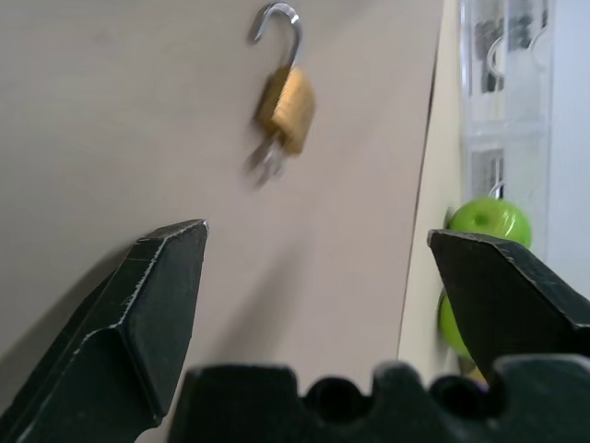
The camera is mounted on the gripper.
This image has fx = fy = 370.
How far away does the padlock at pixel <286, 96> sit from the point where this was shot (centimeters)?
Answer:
11.8 cm.
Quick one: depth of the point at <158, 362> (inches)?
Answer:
2.6 in.
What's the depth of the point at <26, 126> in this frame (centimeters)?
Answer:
6.8 cm.
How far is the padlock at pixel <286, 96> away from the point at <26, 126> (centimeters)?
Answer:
7.3 cm.
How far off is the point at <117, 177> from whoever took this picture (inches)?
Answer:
3.2 in.
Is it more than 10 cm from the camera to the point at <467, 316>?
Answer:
No.
